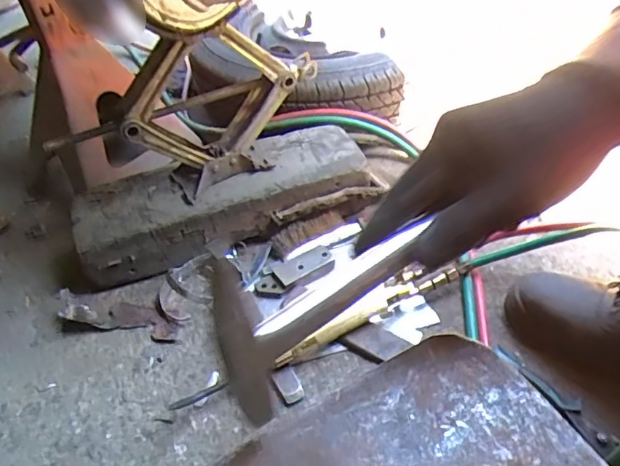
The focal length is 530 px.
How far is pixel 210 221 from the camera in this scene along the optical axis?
0.729 metres

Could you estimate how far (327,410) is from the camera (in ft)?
1.075

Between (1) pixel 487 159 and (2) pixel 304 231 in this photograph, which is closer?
(1) pixel 487 159

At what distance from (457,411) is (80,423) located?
0.469 meters

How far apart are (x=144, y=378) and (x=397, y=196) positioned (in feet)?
1.510

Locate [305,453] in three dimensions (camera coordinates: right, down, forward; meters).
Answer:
(-0.002, 0.130, 0.310)

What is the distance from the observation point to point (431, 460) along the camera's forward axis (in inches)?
11.90

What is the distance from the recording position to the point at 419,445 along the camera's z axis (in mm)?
309

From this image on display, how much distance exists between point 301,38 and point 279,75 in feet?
1.224

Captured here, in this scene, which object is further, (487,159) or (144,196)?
(144,196)

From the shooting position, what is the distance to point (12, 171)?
96.7 cm

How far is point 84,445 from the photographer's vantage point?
23.19 inches

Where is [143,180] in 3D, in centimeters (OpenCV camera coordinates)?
(-24.0, -7.5, 75.8)

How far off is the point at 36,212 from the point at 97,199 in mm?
218

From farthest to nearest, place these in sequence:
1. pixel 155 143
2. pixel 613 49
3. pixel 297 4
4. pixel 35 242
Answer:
1. pixel 297 4
2. pixel 35 242
3. pixel 155 143
4. pixel 613 49

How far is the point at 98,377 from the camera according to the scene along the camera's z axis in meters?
0.647

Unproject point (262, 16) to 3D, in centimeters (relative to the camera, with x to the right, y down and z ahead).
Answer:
(-10.2, -46.5, 112.9)

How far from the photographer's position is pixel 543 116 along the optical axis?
0.988 ft

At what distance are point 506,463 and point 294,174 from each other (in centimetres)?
53.1

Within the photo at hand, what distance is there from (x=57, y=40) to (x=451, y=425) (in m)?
0.769

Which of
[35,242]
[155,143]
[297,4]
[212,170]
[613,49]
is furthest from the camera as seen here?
[297,4]

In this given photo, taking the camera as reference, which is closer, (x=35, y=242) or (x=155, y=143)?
(x=155, y=143)

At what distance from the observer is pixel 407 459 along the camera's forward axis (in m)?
0.303
